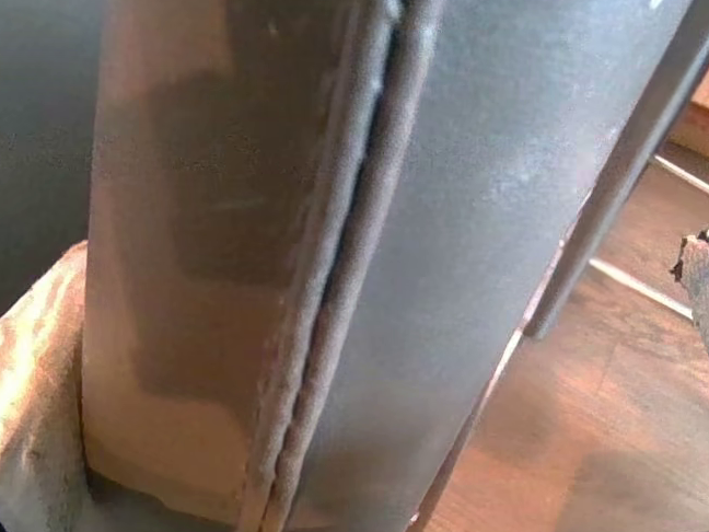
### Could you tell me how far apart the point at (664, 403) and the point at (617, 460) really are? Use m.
About 0.146 meters

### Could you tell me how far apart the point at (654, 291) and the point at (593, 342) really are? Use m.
About 0.173 meters

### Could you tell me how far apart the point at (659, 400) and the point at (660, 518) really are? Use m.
About 0.199 meters

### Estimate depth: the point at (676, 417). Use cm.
About 99.8 centimeters

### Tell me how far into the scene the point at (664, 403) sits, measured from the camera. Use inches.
About 39.8 inches

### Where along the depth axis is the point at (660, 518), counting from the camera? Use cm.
About 86.7 centimeters

